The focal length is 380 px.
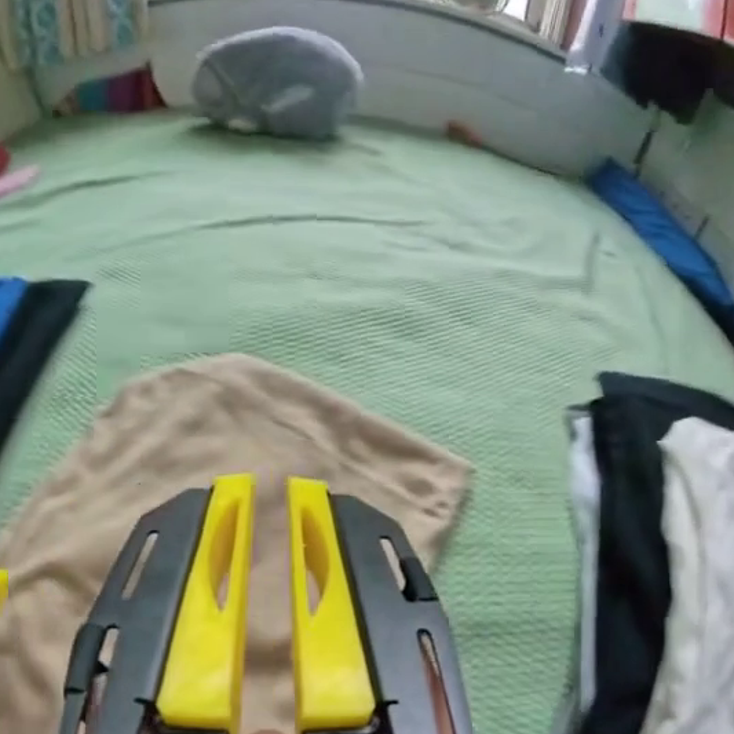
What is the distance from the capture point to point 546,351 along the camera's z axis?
473 millimetres

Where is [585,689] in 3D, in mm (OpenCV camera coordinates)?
(179, 208, 194)

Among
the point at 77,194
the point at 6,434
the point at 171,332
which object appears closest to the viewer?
the point at 6,434

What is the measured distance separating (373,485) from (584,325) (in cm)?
44.2

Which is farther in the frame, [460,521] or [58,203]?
[58,203]

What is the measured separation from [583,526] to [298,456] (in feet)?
0.841

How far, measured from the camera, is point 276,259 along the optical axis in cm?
48.7

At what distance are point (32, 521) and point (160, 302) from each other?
0.267 meters

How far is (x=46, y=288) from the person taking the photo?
335 millimetres

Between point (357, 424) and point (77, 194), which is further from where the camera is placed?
point (77, 194)

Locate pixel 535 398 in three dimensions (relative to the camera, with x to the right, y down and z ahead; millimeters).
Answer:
(182, 25, 408)

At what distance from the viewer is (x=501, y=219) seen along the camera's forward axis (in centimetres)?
78.9

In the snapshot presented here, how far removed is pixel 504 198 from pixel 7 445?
1.035 meters

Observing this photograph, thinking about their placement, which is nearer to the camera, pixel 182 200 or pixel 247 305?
pixel 247 305

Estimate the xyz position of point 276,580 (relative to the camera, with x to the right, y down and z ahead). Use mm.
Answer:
(-57, 138, 220)

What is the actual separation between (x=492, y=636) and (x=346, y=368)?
0.267m

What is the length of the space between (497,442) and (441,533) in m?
0.113

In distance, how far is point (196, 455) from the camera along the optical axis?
27.6 cm

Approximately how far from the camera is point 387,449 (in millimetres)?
320

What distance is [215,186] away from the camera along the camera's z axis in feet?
2.147

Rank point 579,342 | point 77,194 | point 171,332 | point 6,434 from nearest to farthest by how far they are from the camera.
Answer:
point 6,434
point 171,332
point 579,342
point 77,194

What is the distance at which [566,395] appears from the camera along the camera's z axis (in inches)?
16.71

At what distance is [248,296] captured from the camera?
1.382 ft
